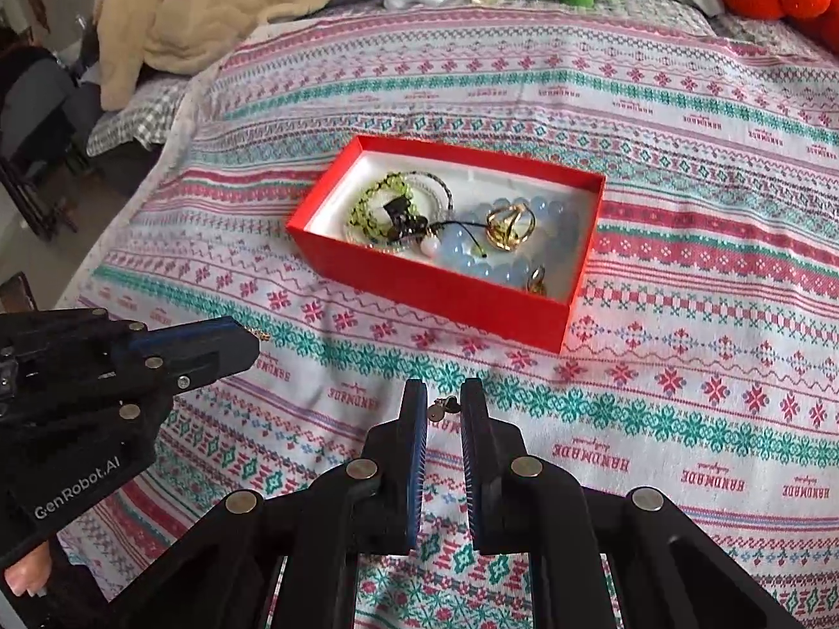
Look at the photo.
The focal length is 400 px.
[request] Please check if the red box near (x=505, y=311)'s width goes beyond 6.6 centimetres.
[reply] Yes.
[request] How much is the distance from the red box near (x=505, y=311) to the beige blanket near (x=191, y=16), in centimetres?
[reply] Looks like 99.9 centimetres.
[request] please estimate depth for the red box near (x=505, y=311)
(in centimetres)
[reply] The depth is 20.3 centimetres.
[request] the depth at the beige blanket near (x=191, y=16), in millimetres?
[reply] Looks like 611 millimetres.
